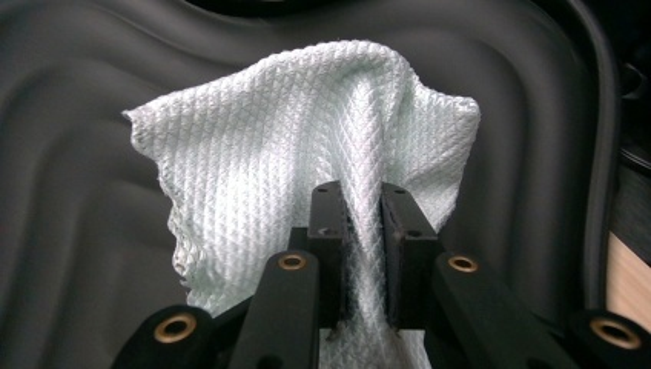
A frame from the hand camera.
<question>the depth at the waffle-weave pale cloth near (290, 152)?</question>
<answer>Around 5.6 in.</answer>
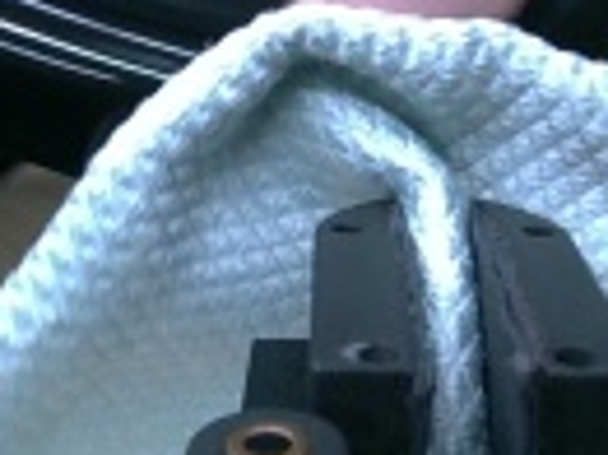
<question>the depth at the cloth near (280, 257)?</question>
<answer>Around 4.3 in.</answer>
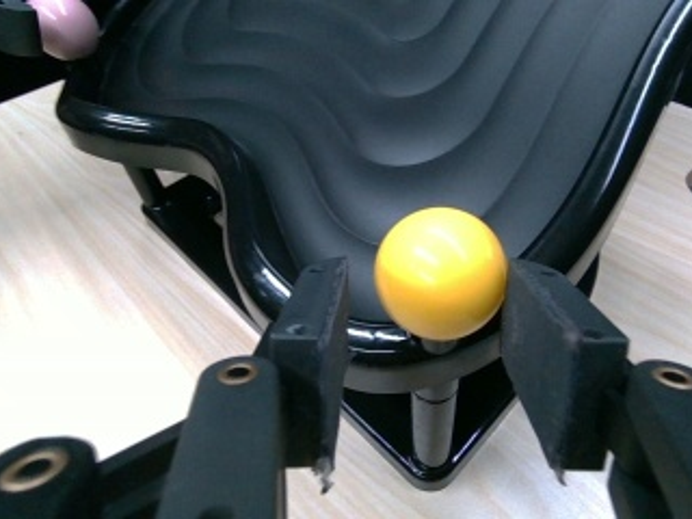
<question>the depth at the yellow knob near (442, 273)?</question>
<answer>Around 4.2 in.</answer>
